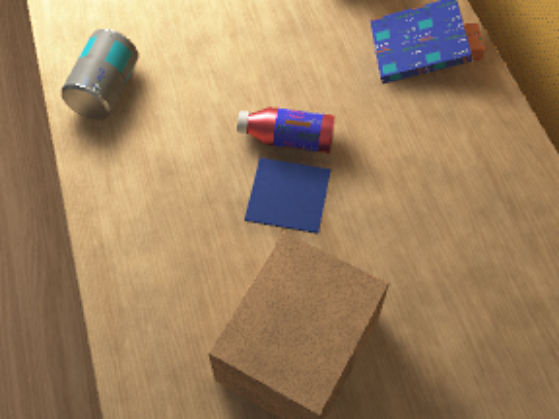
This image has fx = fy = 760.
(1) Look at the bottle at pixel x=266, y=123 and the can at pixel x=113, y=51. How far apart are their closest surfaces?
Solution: 171 mm
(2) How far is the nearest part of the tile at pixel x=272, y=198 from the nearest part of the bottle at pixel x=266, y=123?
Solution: 19 mm
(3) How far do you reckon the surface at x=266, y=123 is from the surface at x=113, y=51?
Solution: 238 mm
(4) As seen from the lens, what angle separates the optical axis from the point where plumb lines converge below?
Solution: 29 degrees
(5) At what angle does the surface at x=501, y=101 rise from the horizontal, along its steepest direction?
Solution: 0 degrees
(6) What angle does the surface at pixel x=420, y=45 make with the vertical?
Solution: 73 degrees
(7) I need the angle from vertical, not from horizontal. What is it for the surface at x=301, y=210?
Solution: 90 degrees
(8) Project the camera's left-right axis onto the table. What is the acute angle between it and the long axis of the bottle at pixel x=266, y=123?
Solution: 10 degrees
